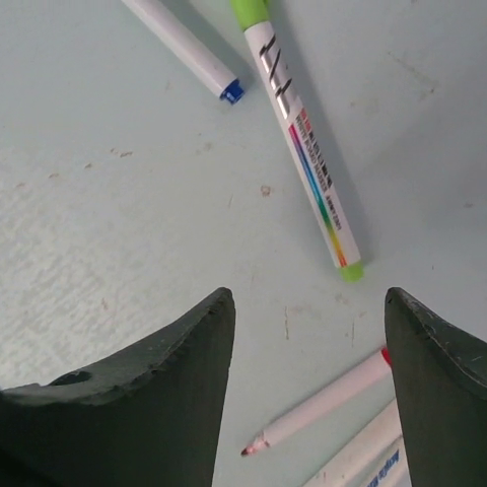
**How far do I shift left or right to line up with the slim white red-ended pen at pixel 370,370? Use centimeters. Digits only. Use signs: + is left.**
-2.7

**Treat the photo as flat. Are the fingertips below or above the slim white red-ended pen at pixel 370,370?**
above

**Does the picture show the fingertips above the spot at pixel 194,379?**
yes

